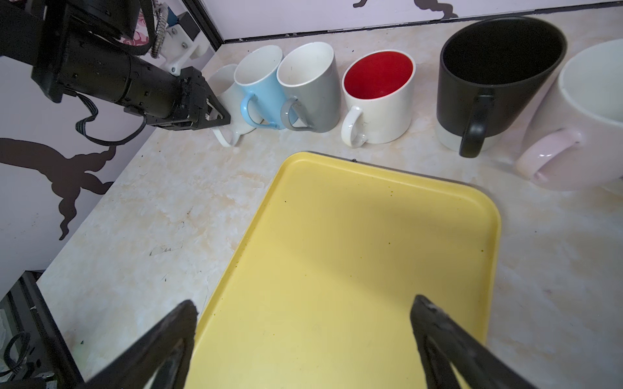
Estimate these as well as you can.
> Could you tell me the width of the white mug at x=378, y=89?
Around 0.079 metres.
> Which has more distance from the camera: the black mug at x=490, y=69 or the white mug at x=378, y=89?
The white mug.
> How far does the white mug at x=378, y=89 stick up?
Around 0.081 metres.
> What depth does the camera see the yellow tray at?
Around 0.249 metres.
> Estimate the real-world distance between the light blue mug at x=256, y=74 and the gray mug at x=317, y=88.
Around 0.144 metres.
